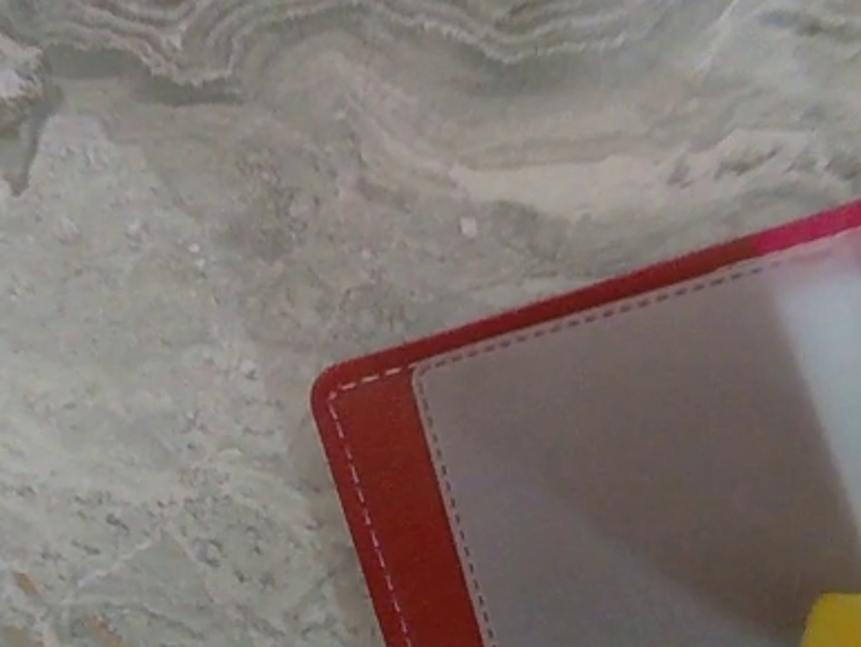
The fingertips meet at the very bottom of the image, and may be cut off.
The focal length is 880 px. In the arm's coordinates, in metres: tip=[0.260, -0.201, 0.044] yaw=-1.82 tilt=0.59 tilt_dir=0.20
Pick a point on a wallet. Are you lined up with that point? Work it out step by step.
Wallet: pixel (630, 536)
Where the gripper would land: (418, 588)
Offset right in the picture: about 0.028 m
Offset up in the picture: about 0.009 m
Picture right, in the arm's axes = (cos(yaw), sin(yaw)) = (cos(-1.82), sin(-1.82)) = (-0.247, -0.969)
Picture up, in the arm's axes = (-sin(yaw), cos(yaw)) = (0.969, -0.247)
Move = offset right * picture right + offset up * picture up = 0.028 * (-0.247, -0.969) + 0.009 * (0.969, -0.247) = (0.002, -0.029) m
Goal = tip + move = (0.260, -0.201) + (0.002, -0.029) = (0.262, -0.230) m
Distance to move = sqrt(0.002^2 + (-0.029)^2) = 0.029 m
Lined up (within 0.02 m)? 0.029 >= 0.02, so no
